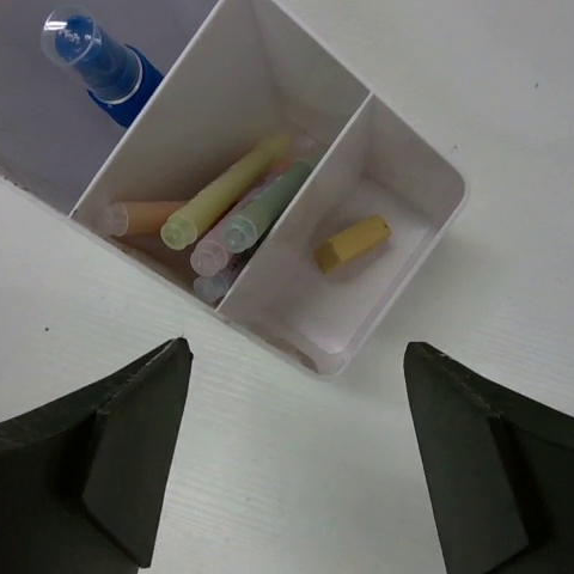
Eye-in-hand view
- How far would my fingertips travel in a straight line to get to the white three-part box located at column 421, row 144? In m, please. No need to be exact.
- 0.09 m, roughly.
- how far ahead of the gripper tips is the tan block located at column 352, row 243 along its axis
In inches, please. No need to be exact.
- The tan block located at column 352, row 243: 3 in.
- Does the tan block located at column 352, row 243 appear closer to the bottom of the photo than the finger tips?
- No.
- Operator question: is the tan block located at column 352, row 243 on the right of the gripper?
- yes
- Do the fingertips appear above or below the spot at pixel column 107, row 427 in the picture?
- The fingertips appear above the spot at pixel column 107, row 427 in the picture.
